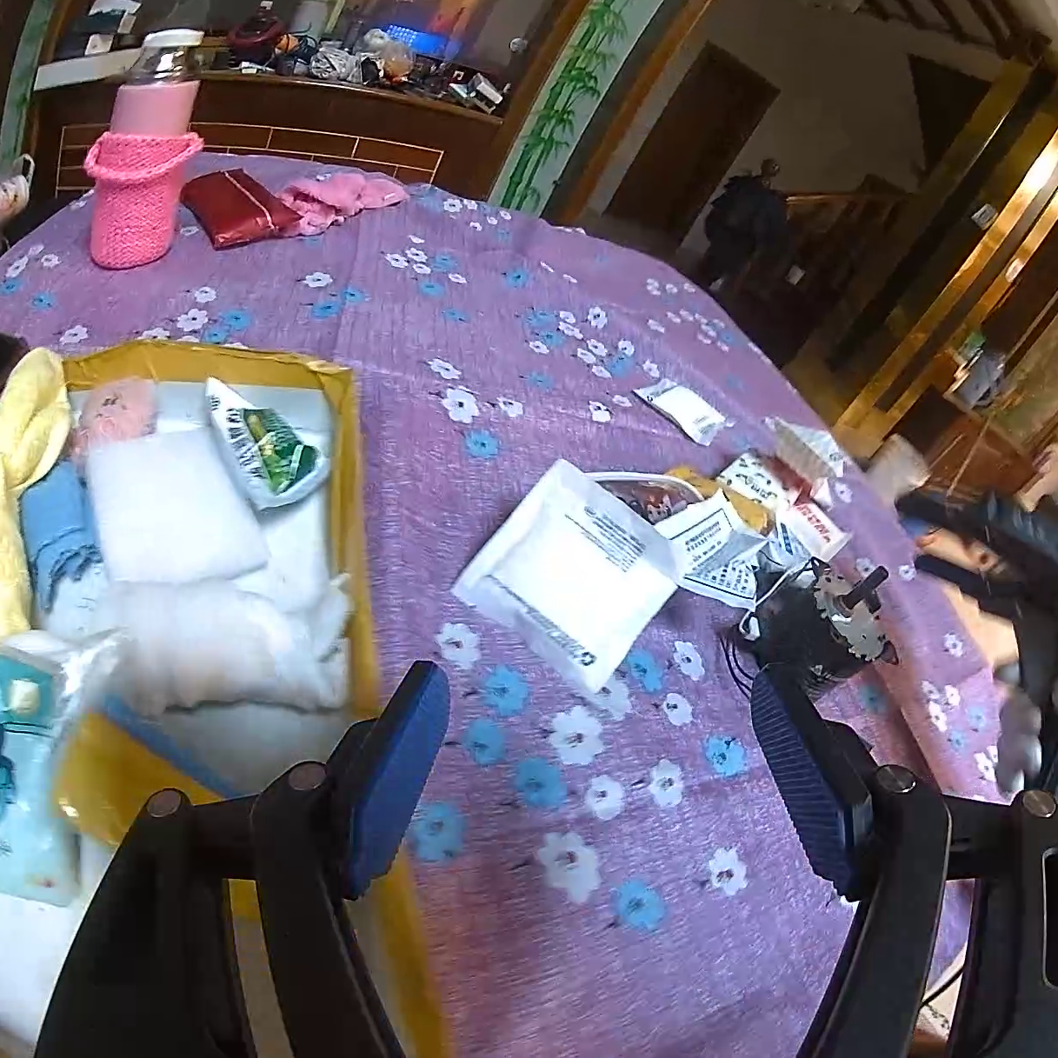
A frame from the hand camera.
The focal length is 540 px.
Check this for me: is the sachets at (575, 572) narrower than 7.5 inches? Reply YES or NO.
YES
I'm trying to figure out the layout here. Is the yellow cardboard box at (344, 415) on the left or the right of the sachets at (575, 572) in the photo?
left
What horizontal direction, left or right, takes the sachets at (575, 572) to the glossy dark-red pouch at (231, 211) in this picture?
left
Against the glossy dark-red pouch at (231, 211), is the sachets at (575, 572) down or up in the picture?
down
Down or up in the picture: which way must the glossy dark-red pouch at (231, 211) go to end up at the yellow cardboard box at (344, 415)?
down
The glossy dark-red pouch at (231, 211) is staying where it is; to get the yellow cardboard box at (344, 415) there, must it go farther from the camera or closer to it?
farther
